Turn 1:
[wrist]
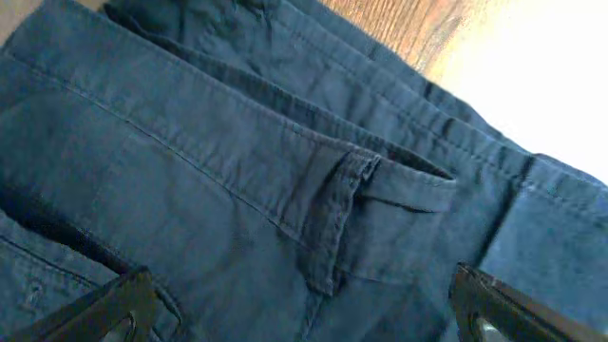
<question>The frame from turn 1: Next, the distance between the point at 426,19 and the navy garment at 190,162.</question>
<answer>143 mm</answer>
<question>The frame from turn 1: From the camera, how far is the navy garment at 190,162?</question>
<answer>145 mm</answer>
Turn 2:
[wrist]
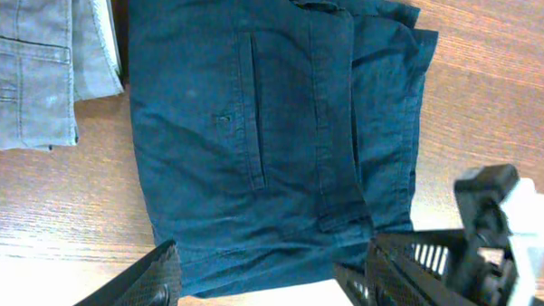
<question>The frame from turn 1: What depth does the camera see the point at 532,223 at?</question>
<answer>130 mm</answer>
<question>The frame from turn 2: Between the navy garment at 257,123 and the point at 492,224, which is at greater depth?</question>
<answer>The navy garment at 257,123</answer>
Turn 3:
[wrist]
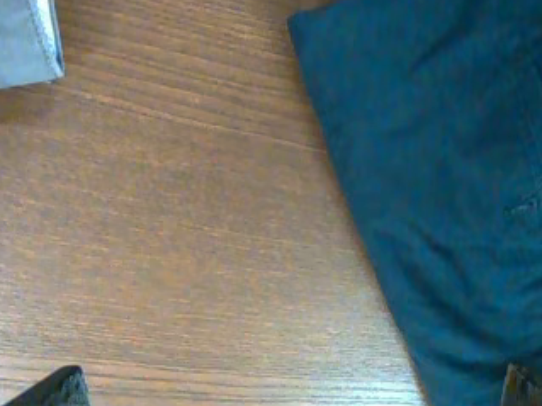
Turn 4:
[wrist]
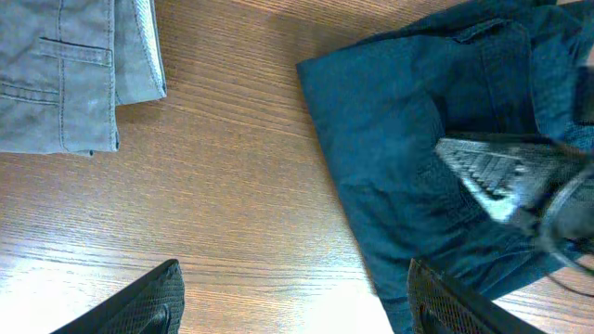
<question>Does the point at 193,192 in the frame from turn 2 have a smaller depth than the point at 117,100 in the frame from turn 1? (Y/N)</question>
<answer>N</answer>
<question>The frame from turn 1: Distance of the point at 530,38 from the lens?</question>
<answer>154 mm</answer>
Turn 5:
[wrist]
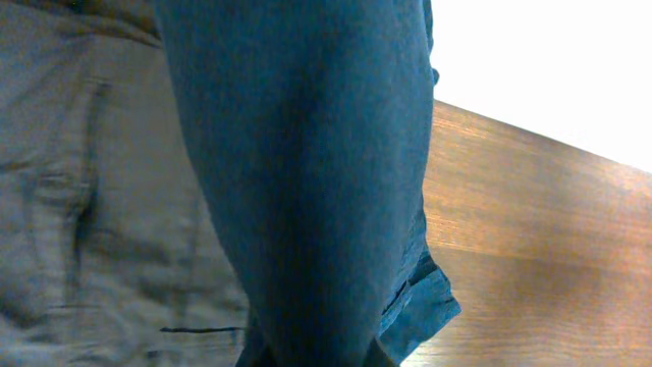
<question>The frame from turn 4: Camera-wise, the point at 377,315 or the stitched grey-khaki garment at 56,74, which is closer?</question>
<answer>The stitched grey-khaki garment at 56,74</answer>
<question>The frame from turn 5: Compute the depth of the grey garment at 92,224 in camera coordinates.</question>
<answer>184 mm</answer>
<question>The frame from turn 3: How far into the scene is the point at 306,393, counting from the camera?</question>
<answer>329 mm</answer>
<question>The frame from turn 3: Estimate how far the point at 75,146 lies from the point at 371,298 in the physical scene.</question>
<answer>183 mm</answer>
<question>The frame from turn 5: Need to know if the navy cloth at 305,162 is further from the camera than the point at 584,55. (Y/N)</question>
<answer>N</answer>
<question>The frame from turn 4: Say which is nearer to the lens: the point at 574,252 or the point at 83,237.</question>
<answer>The point at 574,252</answer>
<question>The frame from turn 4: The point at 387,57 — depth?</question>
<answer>265 mm</answer>
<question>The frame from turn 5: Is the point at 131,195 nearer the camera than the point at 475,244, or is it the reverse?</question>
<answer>The point at 131,195</answer>
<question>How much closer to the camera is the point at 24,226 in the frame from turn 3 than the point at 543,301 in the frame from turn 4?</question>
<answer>73 mm</answer>
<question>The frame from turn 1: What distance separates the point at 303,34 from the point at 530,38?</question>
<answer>116 mm</answer>
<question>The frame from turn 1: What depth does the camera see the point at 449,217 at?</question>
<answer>137 mm</answer>
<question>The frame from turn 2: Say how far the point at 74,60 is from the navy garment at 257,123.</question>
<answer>155 mm</answer>
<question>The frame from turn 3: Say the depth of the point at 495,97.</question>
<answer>288 mm</answer>
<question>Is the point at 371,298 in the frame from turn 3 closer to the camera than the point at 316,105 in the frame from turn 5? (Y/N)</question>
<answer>N</answer>
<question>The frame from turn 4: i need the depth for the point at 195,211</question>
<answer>295 mm</answer>
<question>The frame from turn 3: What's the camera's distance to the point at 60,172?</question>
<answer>294 mm</answer>
